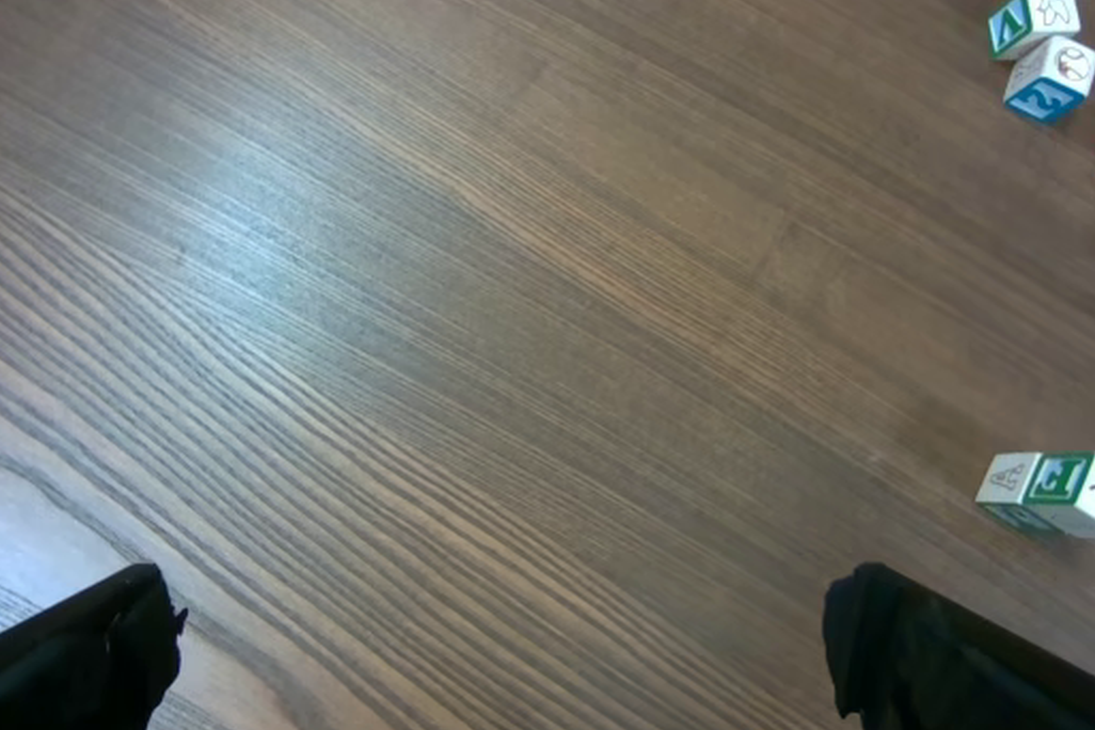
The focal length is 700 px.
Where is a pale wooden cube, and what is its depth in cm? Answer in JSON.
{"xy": [1049, 88], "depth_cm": 39.5}
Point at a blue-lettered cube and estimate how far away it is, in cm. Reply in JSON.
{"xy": [1053, 494], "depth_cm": 32.4}
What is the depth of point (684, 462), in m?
0.36
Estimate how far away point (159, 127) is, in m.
0.36
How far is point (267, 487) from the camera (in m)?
0.33
